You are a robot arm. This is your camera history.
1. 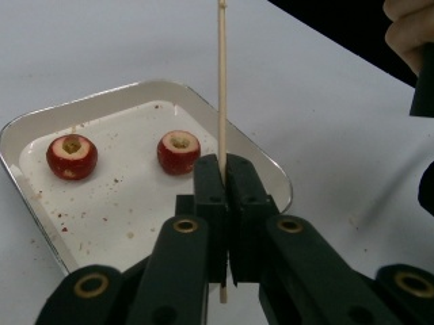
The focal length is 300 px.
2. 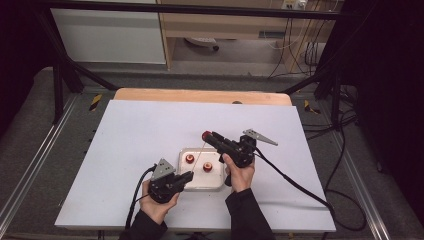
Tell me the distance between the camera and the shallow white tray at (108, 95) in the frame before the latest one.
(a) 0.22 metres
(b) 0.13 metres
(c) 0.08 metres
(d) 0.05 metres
a
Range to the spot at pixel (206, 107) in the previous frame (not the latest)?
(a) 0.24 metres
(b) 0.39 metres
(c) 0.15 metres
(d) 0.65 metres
a
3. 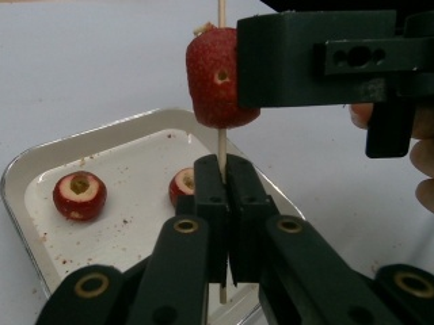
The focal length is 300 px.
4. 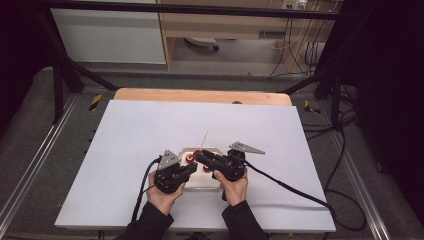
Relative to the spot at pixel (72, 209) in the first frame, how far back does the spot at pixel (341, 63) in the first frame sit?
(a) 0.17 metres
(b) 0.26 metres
b
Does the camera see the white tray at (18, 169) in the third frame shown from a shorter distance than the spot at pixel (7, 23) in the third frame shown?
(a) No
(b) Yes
b
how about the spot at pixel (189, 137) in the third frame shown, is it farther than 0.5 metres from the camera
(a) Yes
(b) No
b
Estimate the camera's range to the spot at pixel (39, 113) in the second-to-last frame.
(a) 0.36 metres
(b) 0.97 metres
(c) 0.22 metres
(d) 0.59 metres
c
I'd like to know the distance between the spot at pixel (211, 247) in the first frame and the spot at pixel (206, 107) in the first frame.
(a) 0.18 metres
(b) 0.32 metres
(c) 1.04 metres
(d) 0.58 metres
a
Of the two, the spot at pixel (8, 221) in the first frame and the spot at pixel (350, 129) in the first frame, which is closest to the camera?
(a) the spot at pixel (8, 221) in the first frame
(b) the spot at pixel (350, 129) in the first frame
a
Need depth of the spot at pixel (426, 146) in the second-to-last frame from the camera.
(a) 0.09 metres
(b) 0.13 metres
b
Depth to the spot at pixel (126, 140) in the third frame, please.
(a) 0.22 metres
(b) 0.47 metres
a
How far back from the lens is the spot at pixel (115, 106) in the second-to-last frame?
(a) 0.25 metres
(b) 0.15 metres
a
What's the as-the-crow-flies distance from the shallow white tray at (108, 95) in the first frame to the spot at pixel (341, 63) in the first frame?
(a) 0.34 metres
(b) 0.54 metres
a
